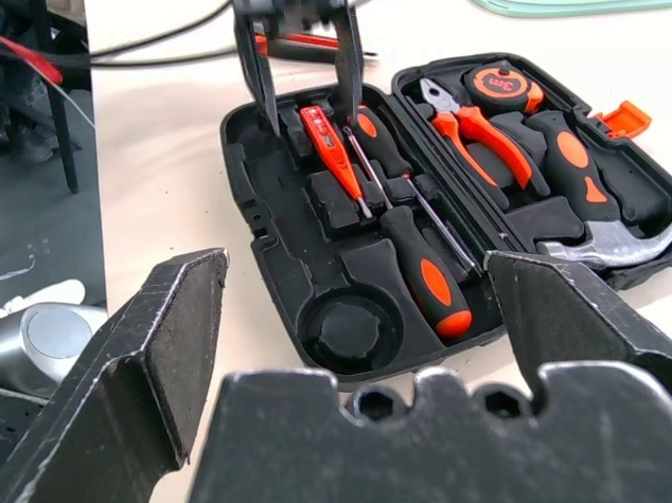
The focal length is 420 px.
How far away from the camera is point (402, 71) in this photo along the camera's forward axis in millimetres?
371

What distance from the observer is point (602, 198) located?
286 mm

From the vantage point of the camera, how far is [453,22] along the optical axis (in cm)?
49.6

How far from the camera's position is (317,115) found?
1.081ft

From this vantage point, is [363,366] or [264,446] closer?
[264,446]

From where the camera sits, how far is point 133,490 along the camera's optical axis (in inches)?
2.39

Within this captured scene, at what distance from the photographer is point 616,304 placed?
66mm

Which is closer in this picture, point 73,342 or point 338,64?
point 338,64

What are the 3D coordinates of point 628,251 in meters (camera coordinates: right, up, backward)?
(0.182, 0.000, -0.262)

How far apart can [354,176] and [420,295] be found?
106 millimetres

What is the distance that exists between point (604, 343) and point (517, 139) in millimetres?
297

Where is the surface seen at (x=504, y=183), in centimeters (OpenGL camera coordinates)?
(12.2, 4.9, -30.5)

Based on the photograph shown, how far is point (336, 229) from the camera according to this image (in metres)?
0.280

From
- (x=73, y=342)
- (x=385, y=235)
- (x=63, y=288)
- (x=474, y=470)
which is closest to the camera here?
(x=474, y=470)

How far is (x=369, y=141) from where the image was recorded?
323 millimetres

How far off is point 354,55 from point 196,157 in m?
0.150

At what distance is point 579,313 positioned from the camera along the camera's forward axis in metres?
0.068

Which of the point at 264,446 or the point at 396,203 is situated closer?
the point at 264,446

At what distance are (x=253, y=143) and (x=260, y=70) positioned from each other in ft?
0.246

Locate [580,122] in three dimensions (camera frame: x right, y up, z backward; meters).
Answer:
(0.193, 0.102, -0.332)

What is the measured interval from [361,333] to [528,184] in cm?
16.8

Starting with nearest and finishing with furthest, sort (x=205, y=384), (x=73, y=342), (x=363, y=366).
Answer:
(x=205, y=384) < (x=363, y=366) < (x=73, y=342)

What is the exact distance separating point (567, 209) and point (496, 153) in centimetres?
7.0
